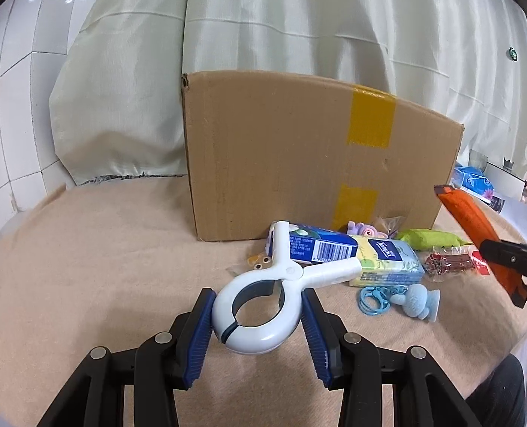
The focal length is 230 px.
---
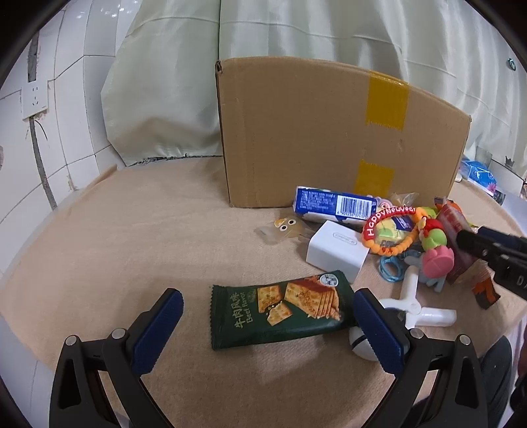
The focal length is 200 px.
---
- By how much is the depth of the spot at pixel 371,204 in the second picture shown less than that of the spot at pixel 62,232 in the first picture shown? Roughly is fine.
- 0.07 m
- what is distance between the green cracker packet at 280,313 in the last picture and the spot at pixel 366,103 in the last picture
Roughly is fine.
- 0.20 m
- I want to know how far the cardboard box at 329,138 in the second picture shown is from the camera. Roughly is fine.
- 0.18 m
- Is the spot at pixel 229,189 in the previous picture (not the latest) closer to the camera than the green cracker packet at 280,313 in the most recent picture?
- No
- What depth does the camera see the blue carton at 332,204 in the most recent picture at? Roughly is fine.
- 0.17 m
